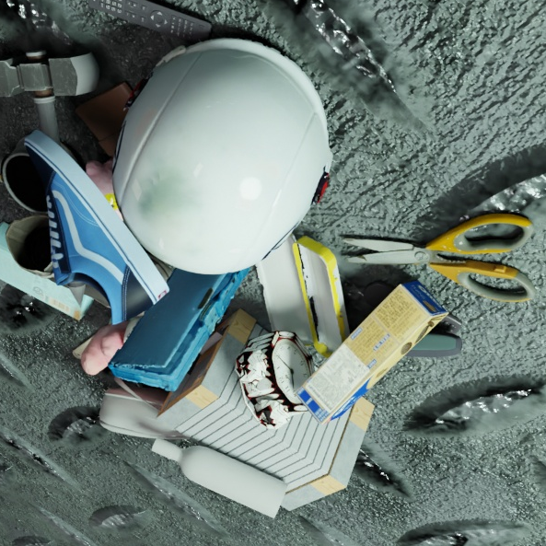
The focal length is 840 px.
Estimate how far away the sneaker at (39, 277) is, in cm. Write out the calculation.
Opposite edges: (4, 222), (74, 320)
True size across the view ≈ 16.2 cm
Size in the image = sqrt((74 - 4)^2 + (320 - 222)^2) = 120 px
Depth = focal length * true size / size in the image = 840 * 16.2 / 120 = 113.4 cm
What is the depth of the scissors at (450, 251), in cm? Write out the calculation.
Opposite edges: (344, 235), (532, 234)
True size across the view ≈ 21.5 cm
Size in the image = sqrt((532 - 344)^2 + (235 - 234)^2) = 188 px
Depth = focal length * true size / size in the image = 840 * 21.5 / 188 = 96.1 cm
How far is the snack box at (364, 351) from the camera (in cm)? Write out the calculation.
Opposite edges: (309, 411), (428, 292)
True size across the view ≈ 20.5 cm
Size in the image = sqrt((428 - 309)^2 + (411 - 292)^2) = 168 px
Depth = focal length * true size / size in the image = 840 * 20.5 / 168 = 102.5 cm
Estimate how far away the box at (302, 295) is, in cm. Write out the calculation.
Opposite edges: (291, 235), (317, 352)
True size across the view ≈ 15.6 cm
Size in the image = sqrt((317 - 291)^2 + (352 - 235)^2) = 120 px
Depth = focal length * true size / size in the image = 840 * 15.6 / 120 = 109.2 cm
